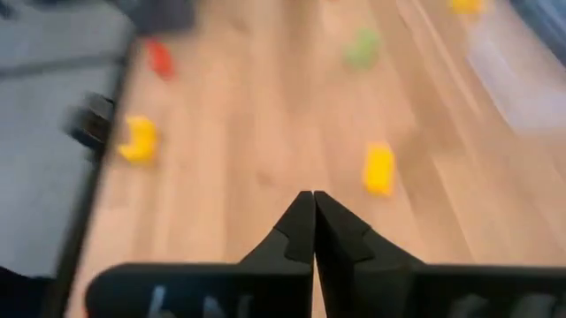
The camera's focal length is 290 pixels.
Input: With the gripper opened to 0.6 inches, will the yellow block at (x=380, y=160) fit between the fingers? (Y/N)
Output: N
